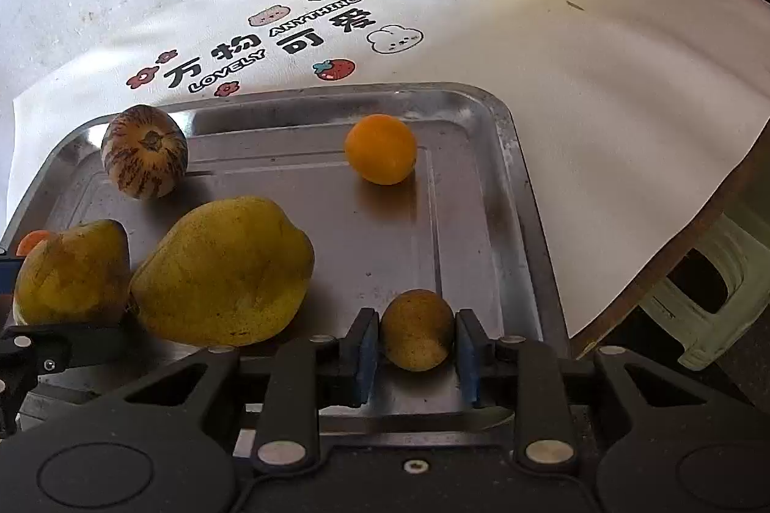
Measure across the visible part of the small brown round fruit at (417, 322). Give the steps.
True size ≈ 2.6 cm
Opposite edges: (417, 289), (417, 372)
Apparent size = 372 − 289 = 83 px
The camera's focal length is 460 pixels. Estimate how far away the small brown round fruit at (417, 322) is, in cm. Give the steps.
Depth = focal length × true size / apparent size = 460 × 2.6 / 83 = 14.4 cm
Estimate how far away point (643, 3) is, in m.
0.344
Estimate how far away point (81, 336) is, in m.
0.131
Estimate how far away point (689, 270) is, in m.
0.635
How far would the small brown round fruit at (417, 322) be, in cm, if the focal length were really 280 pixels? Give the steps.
Depth = focal length × true size / apparent size = 280 × 2.6 / 83 = 8.8 cm
